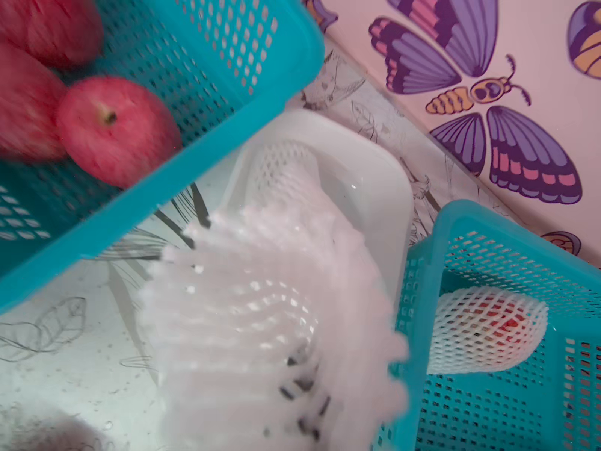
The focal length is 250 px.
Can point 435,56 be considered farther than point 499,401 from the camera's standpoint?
No

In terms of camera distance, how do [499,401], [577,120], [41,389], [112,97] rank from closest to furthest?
[112,97] < [41,389] < [577,120] < [499,401]

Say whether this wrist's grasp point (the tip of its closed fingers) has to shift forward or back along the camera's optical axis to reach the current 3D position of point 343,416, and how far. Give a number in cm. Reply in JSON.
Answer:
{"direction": "back", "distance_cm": 2.9}

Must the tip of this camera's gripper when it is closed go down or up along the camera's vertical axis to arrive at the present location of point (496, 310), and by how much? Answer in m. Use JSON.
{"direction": "down", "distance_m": 0.027}

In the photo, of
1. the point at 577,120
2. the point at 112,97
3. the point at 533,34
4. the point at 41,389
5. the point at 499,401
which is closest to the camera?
the point at 112,97

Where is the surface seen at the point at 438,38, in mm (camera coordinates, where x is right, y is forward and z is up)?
(152, 273, 192)

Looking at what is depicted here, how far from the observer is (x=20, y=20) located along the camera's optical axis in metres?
0.171

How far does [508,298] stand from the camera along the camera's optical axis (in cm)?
25.0

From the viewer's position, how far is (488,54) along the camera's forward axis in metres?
0.259

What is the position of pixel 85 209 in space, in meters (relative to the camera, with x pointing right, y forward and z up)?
(-0.180, 0.215, 0.013)

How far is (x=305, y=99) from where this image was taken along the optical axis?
29.3cm

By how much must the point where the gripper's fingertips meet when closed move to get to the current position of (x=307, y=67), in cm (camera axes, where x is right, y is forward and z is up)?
(0.2, 8.3, 15.4)

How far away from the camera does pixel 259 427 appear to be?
0.069 m

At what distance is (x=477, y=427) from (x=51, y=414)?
413mm

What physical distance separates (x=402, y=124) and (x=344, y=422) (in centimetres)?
34.0

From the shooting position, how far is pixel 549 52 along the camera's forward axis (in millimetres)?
233

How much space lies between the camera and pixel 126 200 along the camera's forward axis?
134 mm

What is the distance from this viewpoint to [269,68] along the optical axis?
21.9 cm

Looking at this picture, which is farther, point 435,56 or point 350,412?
point 435,56

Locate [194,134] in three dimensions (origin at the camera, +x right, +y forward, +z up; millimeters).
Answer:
(-103, 248, 83)

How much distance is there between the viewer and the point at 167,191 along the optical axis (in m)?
0.141

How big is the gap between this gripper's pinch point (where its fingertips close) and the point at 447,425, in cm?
29.4

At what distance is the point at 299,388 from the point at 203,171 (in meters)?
0.119

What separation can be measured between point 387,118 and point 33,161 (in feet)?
1.140

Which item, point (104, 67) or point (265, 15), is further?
point (104, 67)

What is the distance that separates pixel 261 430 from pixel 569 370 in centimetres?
46.8

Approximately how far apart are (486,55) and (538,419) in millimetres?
418
